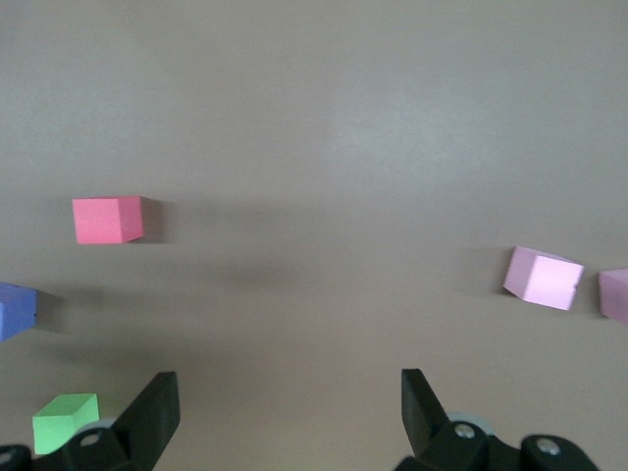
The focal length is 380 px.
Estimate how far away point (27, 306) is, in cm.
56.0
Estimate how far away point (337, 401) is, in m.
0.586
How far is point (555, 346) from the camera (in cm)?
55.6
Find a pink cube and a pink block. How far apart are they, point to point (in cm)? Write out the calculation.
Pink cube: pixel (544, 279), depth ≈ 48.2 cm
Pink block: pixel (613, 282), depth ≈ 51.0 cm
Gap across the image ≈ 11.3 cm
Depth gap = 51.0 - 48.2 = 2.8 cm
Total distance = sqrt(gap across the image^2 + depth gap^2) = sqrt(11.3^2 + 2.8^2) = 11.6 cm
